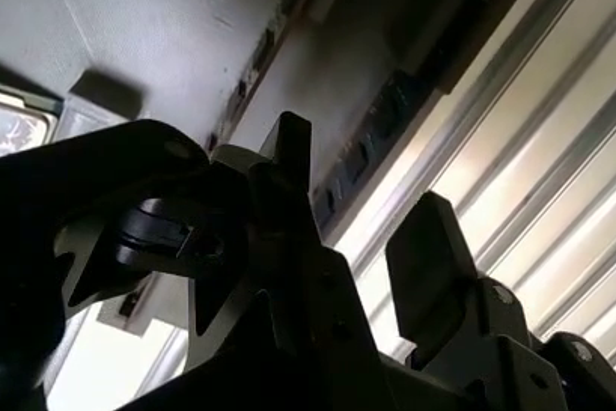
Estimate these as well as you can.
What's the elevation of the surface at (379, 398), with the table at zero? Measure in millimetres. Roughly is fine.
It's 111 millimetres up.

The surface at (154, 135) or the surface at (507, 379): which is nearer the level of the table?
The surface at (154, 135) is lower.

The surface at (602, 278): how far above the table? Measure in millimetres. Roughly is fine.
It's 0 millimetres up.

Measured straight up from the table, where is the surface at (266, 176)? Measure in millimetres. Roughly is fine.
Its height is 57 millimetres.

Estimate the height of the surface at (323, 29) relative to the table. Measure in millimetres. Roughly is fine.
It's 0 millimetres up.

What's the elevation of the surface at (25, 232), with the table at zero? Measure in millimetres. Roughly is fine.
Its height is 91 millimetres.

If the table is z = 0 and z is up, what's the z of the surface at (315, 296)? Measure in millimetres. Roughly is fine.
It's 93 millimetres up.

